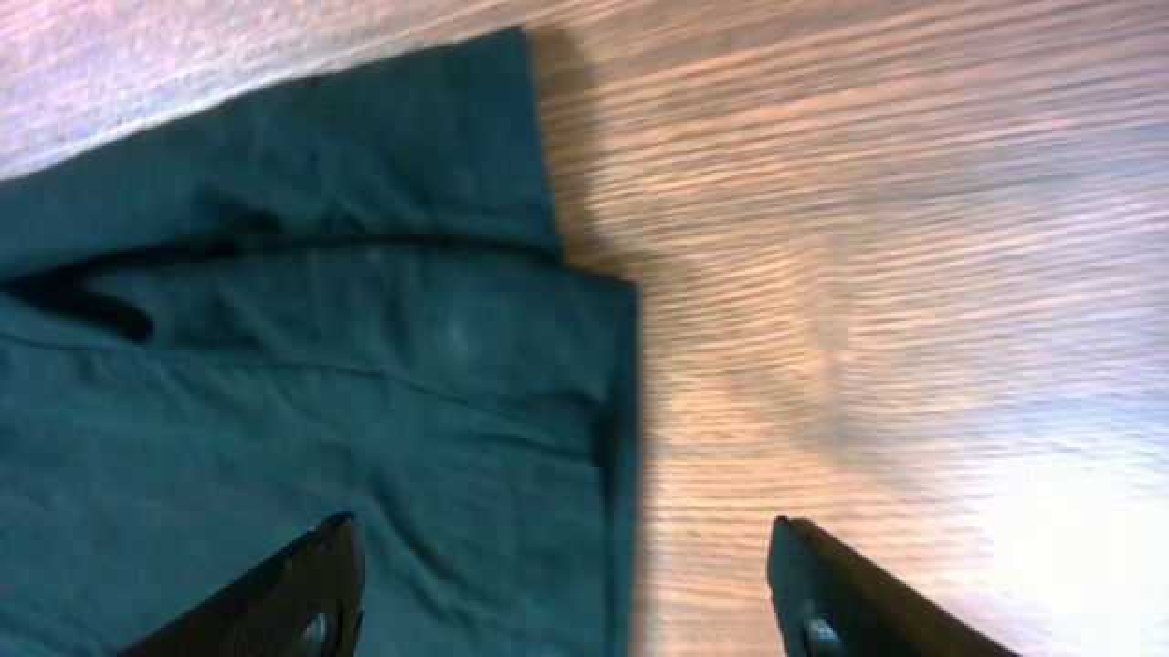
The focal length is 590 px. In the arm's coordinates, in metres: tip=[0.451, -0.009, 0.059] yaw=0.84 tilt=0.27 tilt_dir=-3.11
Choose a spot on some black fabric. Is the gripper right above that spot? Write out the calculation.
Black fabric: at (311, 338)
Spot straight below the gripper: (627, 400)
Error right in the picture ~ -0.090 m
Error up in the picture ~ 0.013 m
Picture right, in the arm's axes = (cos(yaw), sin(yaw)) = (cos(0.84), sin(0.84)) = (0.667, 0.745)
Picture up, in the arm's axes = (-sin(yaw), cos(yaw)) = (-0.745, 0.667)
Move = error right * picture right + error up * picture up = -0.090 * (0.667, 0.745) + 0.013 * (-0.745, 0.667) = (-0.070, -0.058) m
New position = tip + move = (0.451, -0.009) + (-0.070, -0.058) = (0.381, -0.067) m
Distance to move = sqrt((-0.070)**2 + (-0.058)**2) = 0.091 m
Lined up (within 0.02 m)? 0.091 >= 0.02, so no
